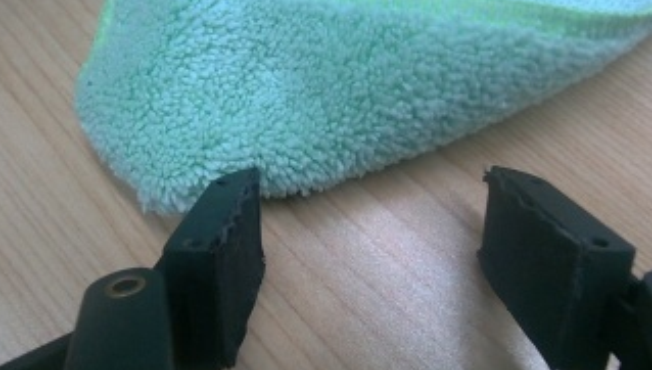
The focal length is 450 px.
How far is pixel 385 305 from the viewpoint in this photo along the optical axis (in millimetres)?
104

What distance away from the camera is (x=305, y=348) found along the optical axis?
0.332 feet

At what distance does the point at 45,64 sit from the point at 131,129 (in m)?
0.069

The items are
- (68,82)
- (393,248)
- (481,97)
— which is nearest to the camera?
(481,97)

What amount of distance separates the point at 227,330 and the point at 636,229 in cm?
10.0

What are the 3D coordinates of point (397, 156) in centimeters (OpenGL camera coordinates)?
(1.8, 0.7, -11.4)

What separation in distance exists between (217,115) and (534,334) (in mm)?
75

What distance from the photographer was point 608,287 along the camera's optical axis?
0.064 meters

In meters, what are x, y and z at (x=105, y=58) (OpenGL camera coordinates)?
(-0.054, 0.031, -0.109)

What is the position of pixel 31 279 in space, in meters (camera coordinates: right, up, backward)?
(-0.074, -0.024, -0.113)

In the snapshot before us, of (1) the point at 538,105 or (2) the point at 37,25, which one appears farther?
(2) the point at 37,25

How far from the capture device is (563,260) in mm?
67

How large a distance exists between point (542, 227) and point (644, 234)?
5.5cm

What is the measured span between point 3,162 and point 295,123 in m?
0.094

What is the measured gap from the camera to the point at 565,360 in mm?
69

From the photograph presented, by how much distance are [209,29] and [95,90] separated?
0.033m

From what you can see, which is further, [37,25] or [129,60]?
[37,25]

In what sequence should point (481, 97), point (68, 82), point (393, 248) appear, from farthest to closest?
1. point (68, 82)
2. point (393, 248)
3. point (481, 97)

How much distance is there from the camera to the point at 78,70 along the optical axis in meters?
0.142

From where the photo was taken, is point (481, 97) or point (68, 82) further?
point (68, 82)

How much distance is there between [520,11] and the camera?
0.084 m

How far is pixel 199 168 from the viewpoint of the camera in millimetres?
96

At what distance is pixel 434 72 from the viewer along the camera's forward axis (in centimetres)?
8.7
